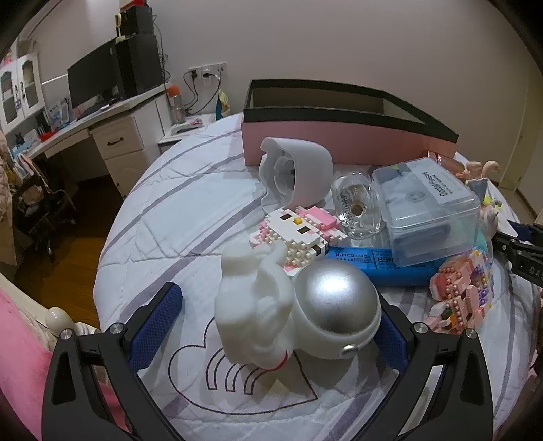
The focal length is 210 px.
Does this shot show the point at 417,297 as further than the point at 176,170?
No

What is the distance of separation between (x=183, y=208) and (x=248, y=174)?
5.7cm

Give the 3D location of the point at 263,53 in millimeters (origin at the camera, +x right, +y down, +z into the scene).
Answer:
(-17, -989, 922)

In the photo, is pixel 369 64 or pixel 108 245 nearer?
pixel 108 245

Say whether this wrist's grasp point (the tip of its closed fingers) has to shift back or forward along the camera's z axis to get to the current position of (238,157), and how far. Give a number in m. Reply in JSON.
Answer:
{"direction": "forward", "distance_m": 0.050}

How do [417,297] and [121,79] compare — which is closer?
[417,297]

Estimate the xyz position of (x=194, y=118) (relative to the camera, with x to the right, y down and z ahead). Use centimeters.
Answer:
(-43.9, -63.9, 110.6)

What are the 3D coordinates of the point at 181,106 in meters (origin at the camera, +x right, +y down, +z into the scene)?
(-0.514, -0.710, 1.050)

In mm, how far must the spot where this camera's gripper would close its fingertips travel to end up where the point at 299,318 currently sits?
63

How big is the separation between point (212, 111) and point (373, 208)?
1.314 meters

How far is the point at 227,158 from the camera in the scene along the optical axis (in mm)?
179

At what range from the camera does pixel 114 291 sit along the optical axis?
8.9 cm

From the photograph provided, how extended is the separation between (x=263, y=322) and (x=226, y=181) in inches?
4.54

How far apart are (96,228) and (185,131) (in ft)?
3.031

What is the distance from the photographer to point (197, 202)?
13.7cm

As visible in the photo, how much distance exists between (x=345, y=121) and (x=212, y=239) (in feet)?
0.495

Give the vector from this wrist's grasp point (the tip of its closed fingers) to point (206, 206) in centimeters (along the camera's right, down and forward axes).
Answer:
(-3.9, -4.6, 0.3)

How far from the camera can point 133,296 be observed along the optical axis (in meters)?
0.088

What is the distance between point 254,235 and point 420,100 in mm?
1760

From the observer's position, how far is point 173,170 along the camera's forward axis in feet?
0.559

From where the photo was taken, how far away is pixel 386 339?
67 mm

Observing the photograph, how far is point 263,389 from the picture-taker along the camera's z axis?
6.7cm

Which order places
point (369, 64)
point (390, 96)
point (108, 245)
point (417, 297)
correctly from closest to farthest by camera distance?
point (417, 297) → point (108, 245) → point (390, 96) → point (369, 64)

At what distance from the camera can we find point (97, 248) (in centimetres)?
98.8

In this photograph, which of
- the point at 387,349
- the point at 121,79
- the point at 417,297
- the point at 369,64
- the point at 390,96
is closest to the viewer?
the point at 387,349

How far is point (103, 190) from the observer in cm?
141.9

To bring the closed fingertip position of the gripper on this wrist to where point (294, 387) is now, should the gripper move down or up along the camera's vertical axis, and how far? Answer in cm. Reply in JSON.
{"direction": "down", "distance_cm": 3.4}
